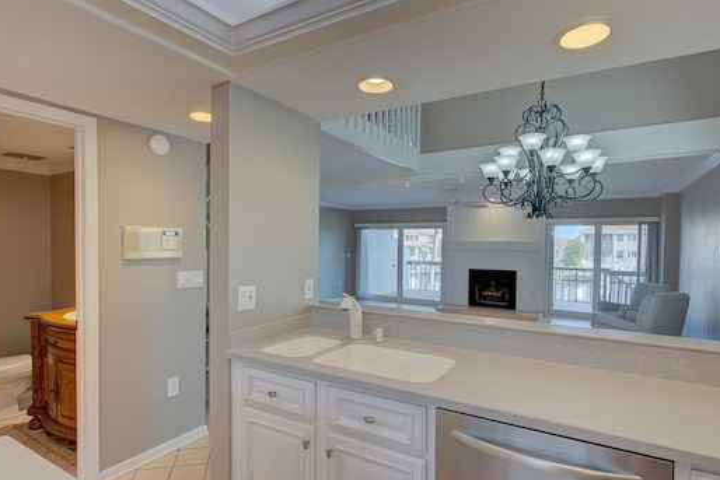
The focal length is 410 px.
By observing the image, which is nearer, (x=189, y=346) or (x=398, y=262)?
(x=189, y=346)

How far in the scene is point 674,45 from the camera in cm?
152

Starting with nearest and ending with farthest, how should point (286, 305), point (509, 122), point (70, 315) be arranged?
point (286, 305) < point (70, 315) < point (509, 122)

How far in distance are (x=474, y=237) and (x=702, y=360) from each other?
20.3 feet

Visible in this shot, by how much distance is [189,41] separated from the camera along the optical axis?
1.50 metres

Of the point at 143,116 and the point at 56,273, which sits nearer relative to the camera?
the point at 143,116

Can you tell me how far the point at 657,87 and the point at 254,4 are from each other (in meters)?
4.84

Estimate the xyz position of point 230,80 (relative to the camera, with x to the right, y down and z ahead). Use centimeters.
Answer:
(-58, -71, 182)

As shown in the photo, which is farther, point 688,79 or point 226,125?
point 688,79

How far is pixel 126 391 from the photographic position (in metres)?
2.35

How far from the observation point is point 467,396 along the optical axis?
4.24 feet

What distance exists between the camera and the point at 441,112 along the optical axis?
5.78 meters

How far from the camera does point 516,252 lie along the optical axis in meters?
7.35

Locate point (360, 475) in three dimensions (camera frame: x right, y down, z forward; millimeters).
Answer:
(0, 842, 1435)

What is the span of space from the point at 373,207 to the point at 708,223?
598 centimetres

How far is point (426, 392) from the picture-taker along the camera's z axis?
4.33 ft

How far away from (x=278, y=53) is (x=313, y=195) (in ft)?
2.92

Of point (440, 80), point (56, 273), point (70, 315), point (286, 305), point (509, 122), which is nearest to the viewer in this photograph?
point (440, 80)

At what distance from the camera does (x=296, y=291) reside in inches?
88.5

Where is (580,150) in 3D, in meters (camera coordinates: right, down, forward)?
(1.85, -0.75, 3.55)

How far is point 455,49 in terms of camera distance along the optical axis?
1.54 m

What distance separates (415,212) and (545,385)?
7.79 m

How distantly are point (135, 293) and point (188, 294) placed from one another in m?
0.38
